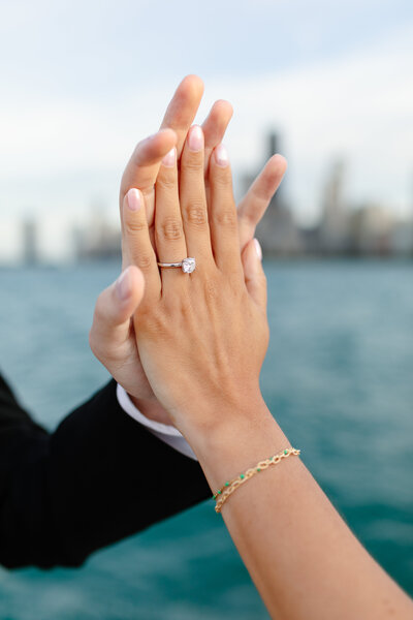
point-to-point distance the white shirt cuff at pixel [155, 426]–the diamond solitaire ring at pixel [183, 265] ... 11 centimetres
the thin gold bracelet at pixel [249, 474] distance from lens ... 44 centimetres
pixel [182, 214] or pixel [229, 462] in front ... pixel [229, 462]
